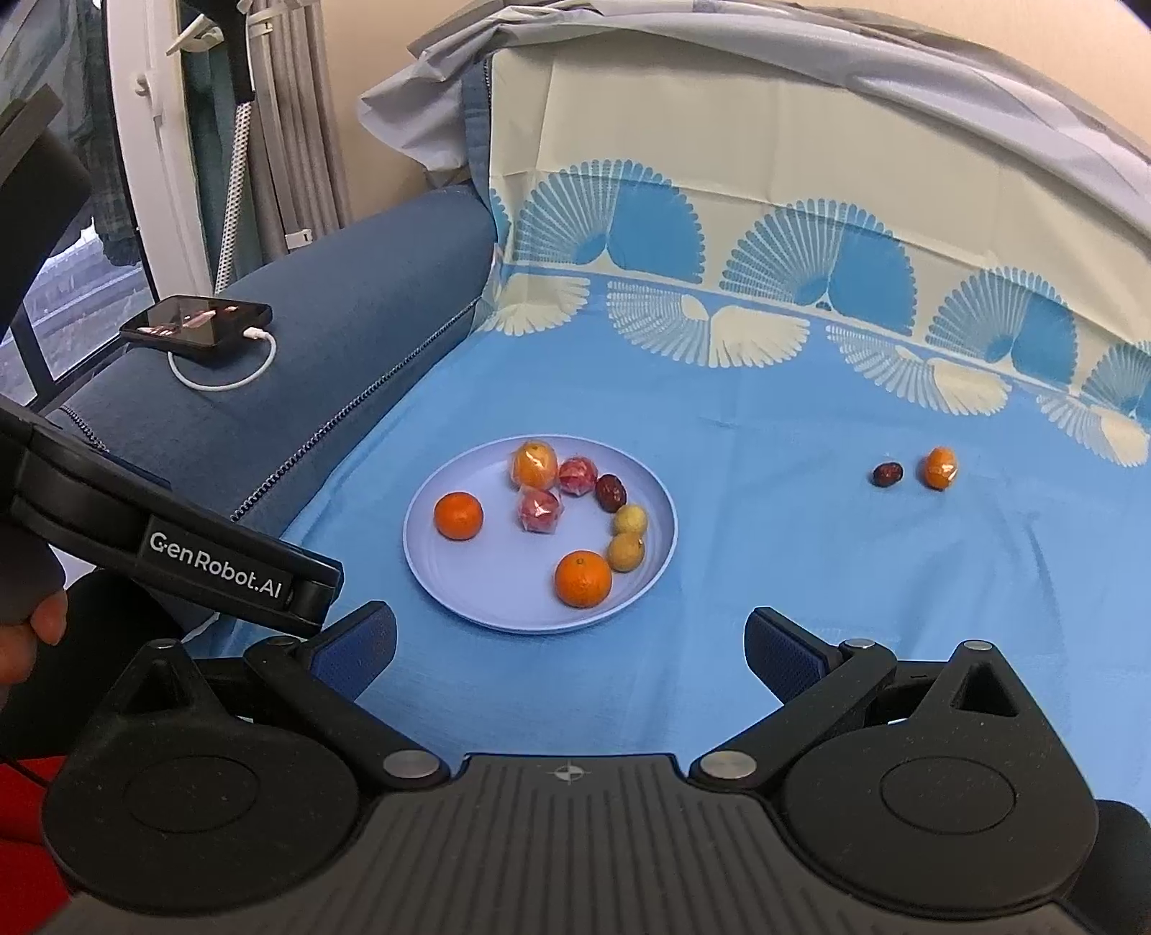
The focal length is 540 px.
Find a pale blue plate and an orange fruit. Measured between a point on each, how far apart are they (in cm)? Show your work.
Pale blue plate: pixel (493, 579), depth ≈ 37.3 cm
Orange fruit: pixel (581, 572), depth ≈ 34.4 cm
Offset in the image plane ≈ 6.2 cm
Depth offset = 37.3 - 34.4 = 2.9 cm
Straight-line distance = sqrt(offset in the image plane^2 + depth offset^2) = sqrt(6.2^2 + 2.9^2) = 6.8 cm
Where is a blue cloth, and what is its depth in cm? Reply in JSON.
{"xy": [1029, 557], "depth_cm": 34.8}
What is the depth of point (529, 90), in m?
0.61
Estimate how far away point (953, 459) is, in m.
0.41
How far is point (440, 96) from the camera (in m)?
0.65
